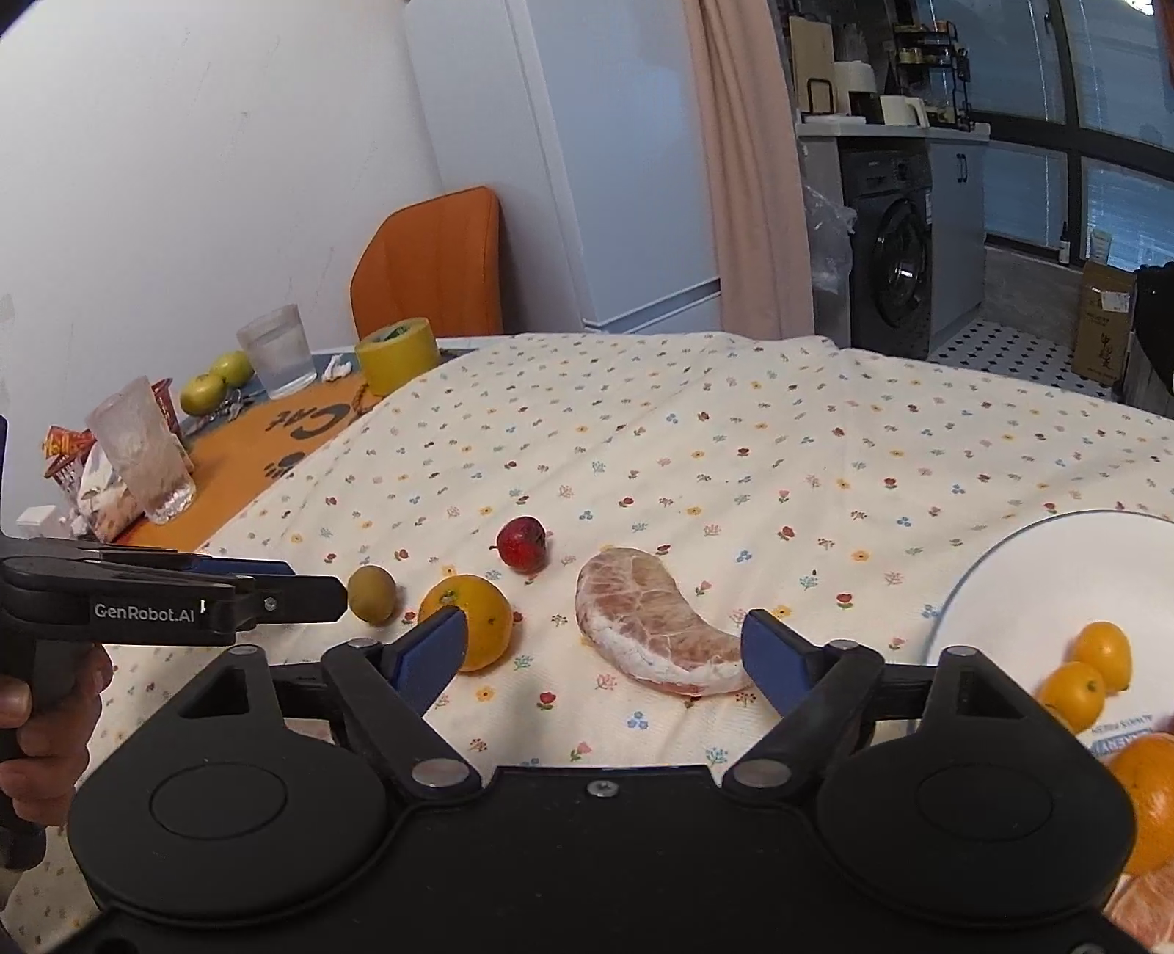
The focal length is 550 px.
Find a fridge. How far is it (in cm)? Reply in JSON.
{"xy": [564, 107], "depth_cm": 75.1}
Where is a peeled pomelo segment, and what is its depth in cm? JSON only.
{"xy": [633, 614], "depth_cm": 19.7}
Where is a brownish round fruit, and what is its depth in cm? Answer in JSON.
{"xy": [373, 594], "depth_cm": 23.5}
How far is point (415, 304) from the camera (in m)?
1.115
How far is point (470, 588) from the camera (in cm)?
20.7
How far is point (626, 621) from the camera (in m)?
0.193
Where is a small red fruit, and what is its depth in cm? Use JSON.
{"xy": [523, 538], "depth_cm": 24.6}
